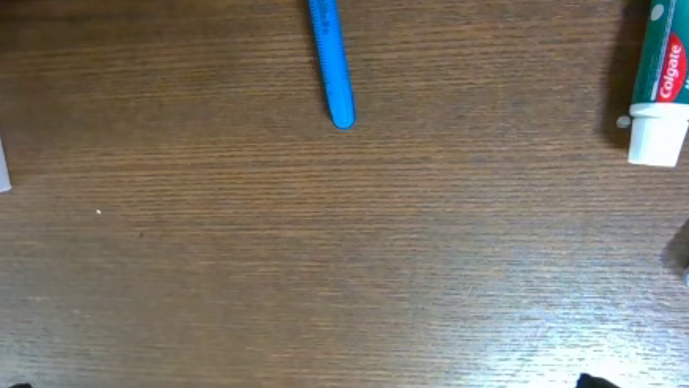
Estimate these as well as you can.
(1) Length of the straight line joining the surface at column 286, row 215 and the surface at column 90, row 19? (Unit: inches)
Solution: About 4.9 inches.
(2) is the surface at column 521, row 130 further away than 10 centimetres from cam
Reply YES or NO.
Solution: YES
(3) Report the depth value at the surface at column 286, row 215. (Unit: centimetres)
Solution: Approximately 23.5 centimetres.
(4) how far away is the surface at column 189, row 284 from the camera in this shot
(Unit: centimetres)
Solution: That's 24.0 centimetres.
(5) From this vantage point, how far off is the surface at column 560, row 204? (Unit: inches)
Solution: Maybe 9.3 inches.
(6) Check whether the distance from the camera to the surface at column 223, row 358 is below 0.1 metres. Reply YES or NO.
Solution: NO
